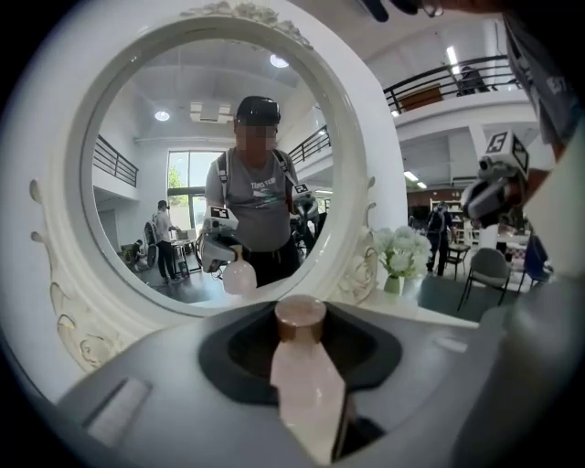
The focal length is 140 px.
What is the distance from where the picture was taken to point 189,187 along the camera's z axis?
3.829 meters

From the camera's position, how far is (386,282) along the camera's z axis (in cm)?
37.8

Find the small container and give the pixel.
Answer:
(306, 388)

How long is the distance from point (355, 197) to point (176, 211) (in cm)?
522.8

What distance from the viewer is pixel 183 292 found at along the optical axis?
6.747 ft

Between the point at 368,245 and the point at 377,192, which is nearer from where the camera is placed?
the point at 368,245

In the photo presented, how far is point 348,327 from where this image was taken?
62 mm

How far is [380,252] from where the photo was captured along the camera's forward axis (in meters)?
0.333

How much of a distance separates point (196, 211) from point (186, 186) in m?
0.940

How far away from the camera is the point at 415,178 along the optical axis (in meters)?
3.762

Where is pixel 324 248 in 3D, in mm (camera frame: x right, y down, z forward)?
(59, 29, 270)

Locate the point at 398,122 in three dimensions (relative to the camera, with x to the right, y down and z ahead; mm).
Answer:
(1916, -2051, 1760)

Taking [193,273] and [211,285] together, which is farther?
[193,273]

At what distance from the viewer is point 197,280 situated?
2586 mm

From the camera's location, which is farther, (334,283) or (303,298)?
(334,283)

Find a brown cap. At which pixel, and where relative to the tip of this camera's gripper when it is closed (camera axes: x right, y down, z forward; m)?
[301, 319], offset (-0.004, 0.000, -0.033)

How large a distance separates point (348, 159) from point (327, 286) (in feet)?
0.909

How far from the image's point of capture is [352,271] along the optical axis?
29.4 cm

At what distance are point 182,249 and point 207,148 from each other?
3.283 meters
